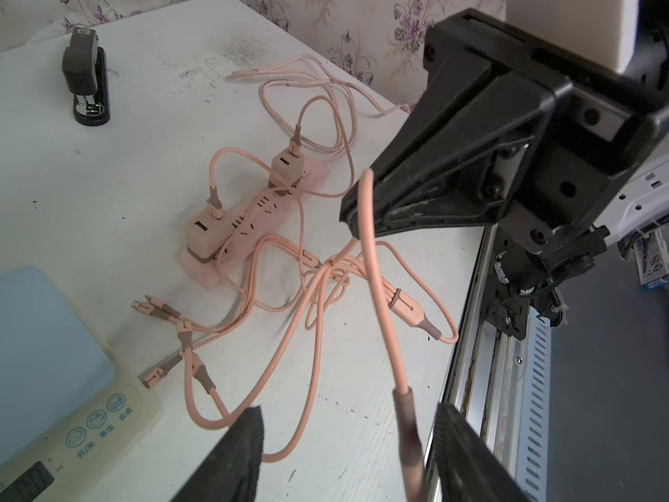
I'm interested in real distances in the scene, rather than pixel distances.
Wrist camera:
(1) Next, the distance between point (585, 457) and point (150, 83).
Solution: Approx. 765mm
(2) In three-dimensional space, how far apart are point (304, 23) and point (129, 272)?
Solution: Approx. 659mm
(3) How much distance separates the camera from point (213, 99)?
Solution: Approx. 496mm
(4) For the log: distance between point (661, 112) and point (213, 99)?
Solution: Approx. 533mm
